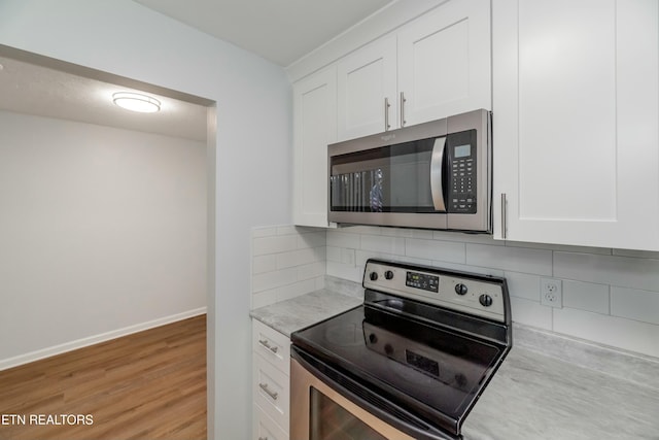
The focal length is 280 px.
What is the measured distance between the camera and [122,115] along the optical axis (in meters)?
2.78

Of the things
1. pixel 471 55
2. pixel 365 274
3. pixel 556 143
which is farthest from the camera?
pixel 365 274

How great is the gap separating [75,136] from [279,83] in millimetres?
2664

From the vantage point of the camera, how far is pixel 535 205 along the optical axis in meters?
0.89

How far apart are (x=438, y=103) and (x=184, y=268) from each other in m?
3.78

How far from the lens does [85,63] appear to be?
3.58 feet

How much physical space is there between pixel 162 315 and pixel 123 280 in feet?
2.18

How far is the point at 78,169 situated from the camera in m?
2.97

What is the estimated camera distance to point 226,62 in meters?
1.51

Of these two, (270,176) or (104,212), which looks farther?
(104,212)

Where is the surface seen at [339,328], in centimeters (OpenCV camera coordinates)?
(5, 53, 134)

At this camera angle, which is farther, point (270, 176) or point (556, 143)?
point (270, 176)

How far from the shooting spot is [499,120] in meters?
0.95

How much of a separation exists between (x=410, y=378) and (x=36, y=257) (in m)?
3.70

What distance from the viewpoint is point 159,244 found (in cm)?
353

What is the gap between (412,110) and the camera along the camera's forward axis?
3.82 ft

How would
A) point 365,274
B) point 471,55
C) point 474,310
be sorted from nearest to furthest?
1. point 471,55
2. point 474,310
3. point 365,274

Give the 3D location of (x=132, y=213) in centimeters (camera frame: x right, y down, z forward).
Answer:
(-237, -7, 332)

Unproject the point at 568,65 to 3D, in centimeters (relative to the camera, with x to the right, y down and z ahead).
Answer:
(72, -46, 83)

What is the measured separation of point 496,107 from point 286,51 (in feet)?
3.88

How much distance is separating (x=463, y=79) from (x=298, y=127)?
99 centimetres

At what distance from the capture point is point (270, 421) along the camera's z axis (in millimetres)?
1436

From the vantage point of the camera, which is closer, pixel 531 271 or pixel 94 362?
pixel 531 271
